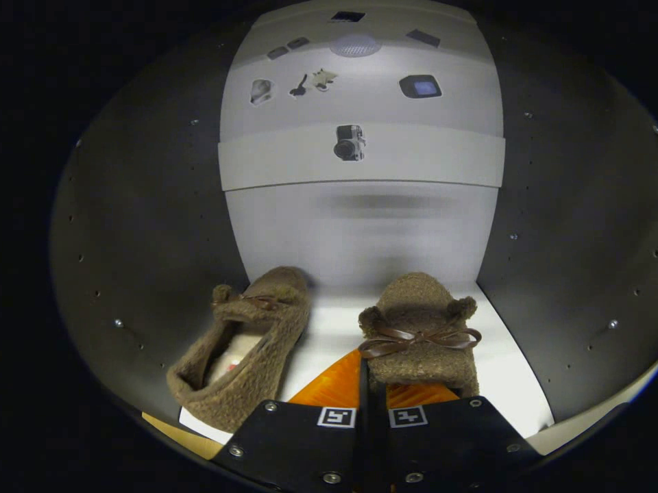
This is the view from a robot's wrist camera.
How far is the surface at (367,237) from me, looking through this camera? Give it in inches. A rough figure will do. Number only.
10
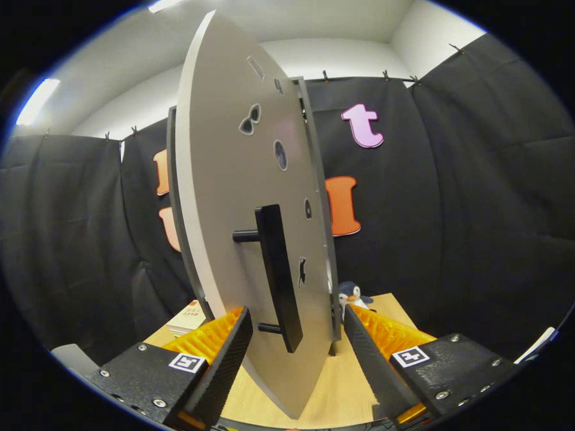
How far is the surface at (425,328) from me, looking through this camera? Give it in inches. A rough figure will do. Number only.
32
